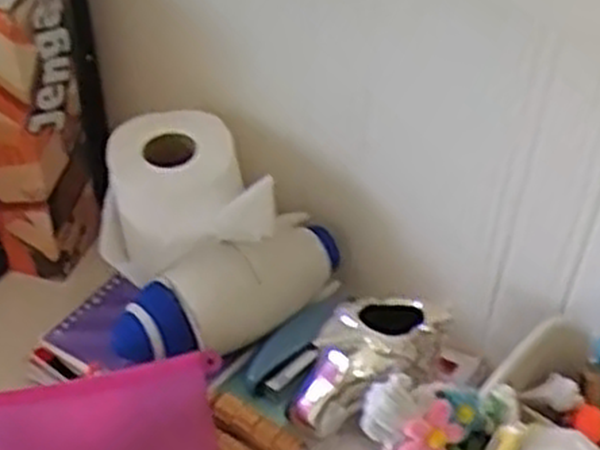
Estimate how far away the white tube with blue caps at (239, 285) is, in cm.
72.5
